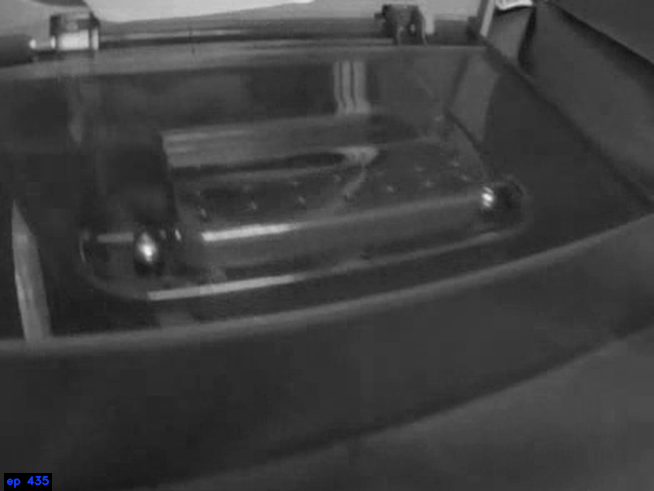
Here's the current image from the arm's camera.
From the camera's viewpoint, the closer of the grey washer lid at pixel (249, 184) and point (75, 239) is point (75, 239).
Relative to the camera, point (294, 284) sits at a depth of 187mm.
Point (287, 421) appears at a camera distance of 465mm.
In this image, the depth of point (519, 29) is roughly 1000mm.
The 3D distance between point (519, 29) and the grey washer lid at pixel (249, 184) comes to 1029mm.
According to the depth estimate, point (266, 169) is 216mm from the camera.
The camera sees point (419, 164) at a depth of 234mm.
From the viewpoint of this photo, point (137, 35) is 260mm away.
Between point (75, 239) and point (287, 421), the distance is 345mm.
